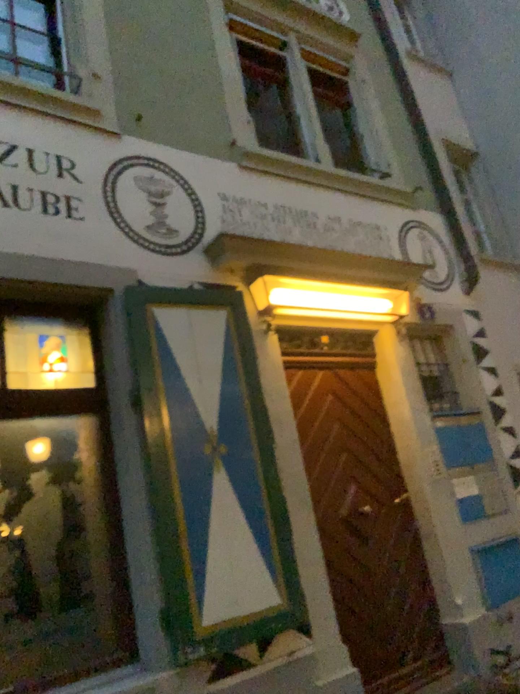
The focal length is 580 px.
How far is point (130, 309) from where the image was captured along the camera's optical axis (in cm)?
321

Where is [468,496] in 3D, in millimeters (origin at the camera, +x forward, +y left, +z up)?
(4352, -1571, -1170)

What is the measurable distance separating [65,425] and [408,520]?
2.51m

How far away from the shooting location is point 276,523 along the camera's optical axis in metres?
3.19

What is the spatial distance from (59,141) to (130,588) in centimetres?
247

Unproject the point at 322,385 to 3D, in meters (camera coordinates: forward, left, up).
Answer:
(4.12, -0.45, -0.32)

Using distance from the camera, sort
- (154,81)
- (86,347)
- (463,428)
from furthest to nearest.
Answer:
1. (463,428)
2. (154,81)
3. (86,347)

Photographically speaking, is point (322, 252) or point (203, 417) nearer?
point (203, 417)

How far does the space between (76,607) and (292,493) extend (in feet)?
4.22

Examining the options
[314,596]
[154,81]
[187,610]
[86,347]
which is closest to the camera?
[187,610]

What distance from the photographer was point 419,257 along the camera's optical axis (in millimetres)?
4957

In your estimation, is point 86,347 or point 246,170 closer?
point 86,347

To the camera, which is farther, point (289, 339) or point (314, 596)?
point (289, 339)

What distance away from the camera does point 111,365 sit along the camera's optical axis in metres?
3.18

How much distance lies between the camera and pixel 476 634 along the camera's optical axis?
3906 millimetres

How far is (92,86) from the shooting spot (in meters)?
3.62

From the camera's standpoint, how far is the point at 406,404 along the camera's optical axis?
4352mm

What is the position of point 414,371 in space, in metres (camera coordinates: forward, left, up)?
(4.46, -1.19, -0.24)

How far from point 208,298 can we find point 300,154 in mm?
1983

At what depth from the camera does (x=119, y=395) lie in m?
3.14

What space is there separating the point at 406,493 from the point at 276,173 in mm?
2544

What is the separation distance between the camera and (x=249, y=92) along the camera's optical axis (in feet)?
15.6

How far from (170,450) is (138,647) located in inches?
37.5
